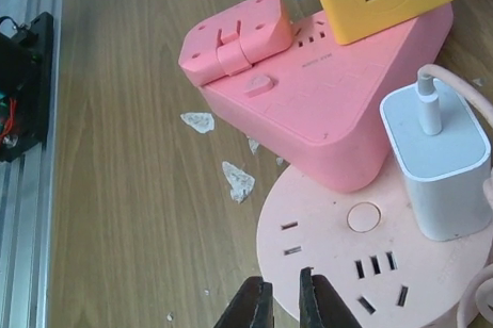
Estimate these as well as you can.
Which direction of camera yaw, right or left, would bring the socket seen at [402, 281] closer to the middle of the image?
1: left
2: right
2
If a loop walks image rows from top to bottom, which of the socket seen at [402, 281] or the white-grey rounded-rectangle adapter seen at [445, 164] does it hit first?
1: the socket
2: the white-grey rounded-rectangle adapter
2
